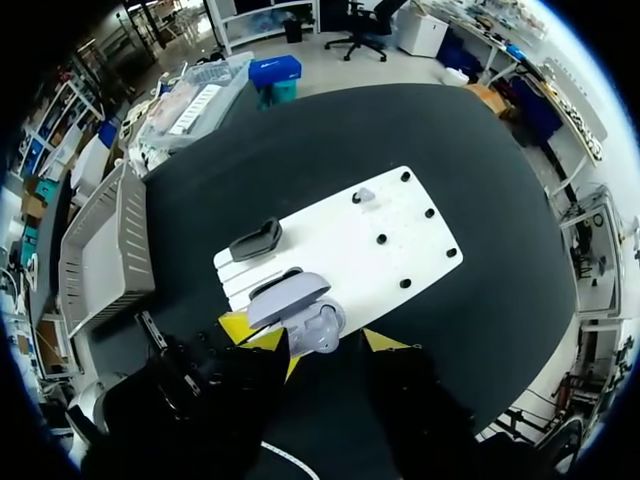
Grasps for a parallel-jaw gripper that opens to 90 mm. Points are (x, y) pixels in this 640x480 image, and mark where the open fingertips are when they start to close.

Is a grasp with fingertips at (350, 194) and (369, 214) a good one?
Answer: No

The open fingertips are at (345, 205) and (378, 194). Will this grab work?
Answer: Yes

